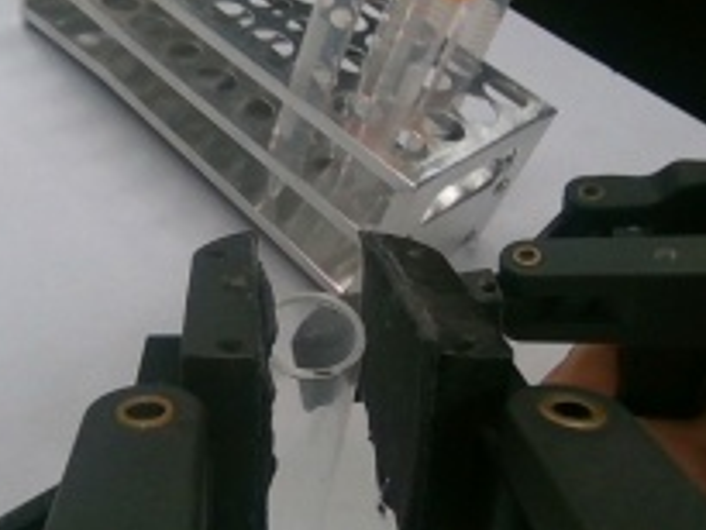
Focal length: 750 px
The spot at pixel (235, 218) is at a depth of 12.8 inches.
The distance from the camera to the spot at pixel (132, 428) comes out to 2.6 inches.
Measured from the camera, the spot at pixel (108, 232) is 11.6 inches away.
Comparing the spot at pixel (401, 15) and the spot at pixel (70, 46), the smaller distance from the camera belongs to the spot at pixel (401, 15).
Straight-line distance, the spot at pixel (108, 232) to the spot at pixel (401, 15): 5.6 inches.
